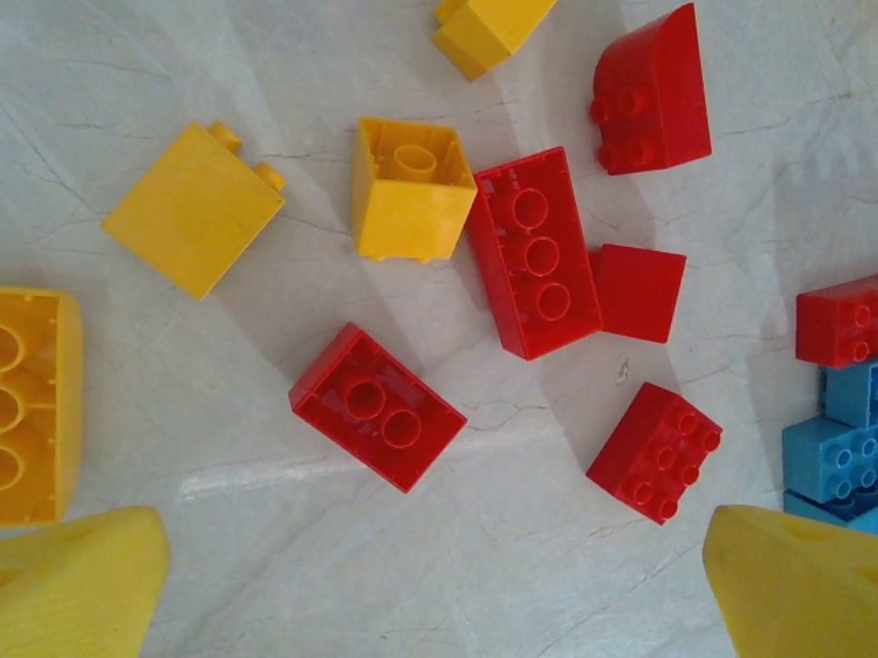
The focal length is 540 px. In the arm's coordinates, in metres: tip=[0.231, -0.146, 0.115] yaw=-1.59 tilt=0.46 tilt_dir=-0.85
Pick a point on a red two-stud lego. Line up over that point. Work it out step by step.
Red two-stud lego: pixel (354, 394)
Going straight down, the gripper lands at: (347, 410)
Error right in the image ~ 0.003 m
Error up in the image ~ 0.005 m
Image right, in the arm's axes = (cos(yaw), sin(yaw)) = (cos(-1.59), sin(-1.59)) = (-0.019, -1.000)
Image up, in the arm's axes = (-sin(yaw), cos(yaw)) = (1.000, -0.019)
Move = error right * image right + error up * image up = 0.003 * (-0.019, -1.000) + 0.005 * (1.000, -0.019) = (0.005, -0.003) m
Goal = tip + move = (0.231, -0.146) + (0.005, -0.003) = (0.236, -0.149) m
Distance to move = sqrt(0.005**2 + (-0.003)**2) = 0.006 m
Already lined up (within 0.02 m)? 0.006 < 0.02, so yes
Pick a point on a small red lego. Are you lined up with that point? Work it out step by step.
Small red lego: pixel (648, 110)
Going straight down, the gripper lands at: (347, 410)
Error right in the image ~ 0.099 m
Error up in the image ~ 0.093 m
Image right, in the arm's axes = (cos(yaw), sin(yaw)) = (cos(-1.59), sin(-1.59)) = (-0.019, -1.000)
Image up, in the arm's axes = (-sin(yaw), cos(yaw)) = (1.000, -0.019)
Move = error right * image right + error up * image up = 0.099 * (-0.019, -1.000) + 0.093 * (1.000, -0.019) = (0.091, -0.101) m
Goal = tip + move = (0.231, -0.146) + (0.091, -0.101) = (0.322, -0.247) m
Distance to move = sqrt(0.091**2 + (-0.101)**2) = 0.136 m
Lined up (within 0.02 m)? 0.136 >= 0.02, so no
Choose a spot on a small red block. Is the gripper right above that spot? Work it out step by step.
Small red block: pixel (638, 281)
Going straight down, the gripper lands at: (347, 410)
Error right in the image ~ 0.104 m
Error up in the image ~ 0.037 m
Image right, in the arm's axes = (cos(yaw), sin(yaw)) = (cos(-1.59), sin(-1.59)) = (-0.019, -1.000)
Image up, in the arm's axes = (-sin(yaw), cos(yaw)) = (1.000, -0.019)
Move = error right * image right + error up * image up = 0.104 * (-0.019, -1.000) + 0.037 * (1.000, -0.019) = (0.035, -0.105) m
Goal = tip + move = (0.231, -0.146) + (0.035, -0.105) = (0.266, -0.251) m
Distance to move = sqrt(0.035**2 + (-0.105)**2) = 0.111 m
Lined up (within 0.02 m)? 0.111 >= 0.02, so no
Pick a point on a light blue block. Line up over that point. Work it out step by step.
Light blue block: pixel (830, 458)
Going straight down, the gripper lands at: (347, 410)
Error right in the image ~ 0.222 m
Error up in the image ~ -0.048 m
Image right, in the arm's axes = (cos(yaw), sin(yaw)) = (cos(-1.59), sin(-1.59)) = (-0.019, -1.000)
Image up, in the arm's axes = (-sin(yaw), cos(yaw)) = (1.000, -0.019)
Move = error right * image right + error up * image up = 0.222 * (-0.019, -1.000) + (-0.048) * (1.000, -0.019) = (-0.052, -0.221) m
Goal = tip + move = (0.231, -0.146) + (-0.052, -0.221) = (0.179, -0.367) m
Distance to move = sqrt((-0.052)**2 + (-0.221)**2) = 0.227 m
Already lined up (within 0.02 m)? 0.227 >= 0.02, so no
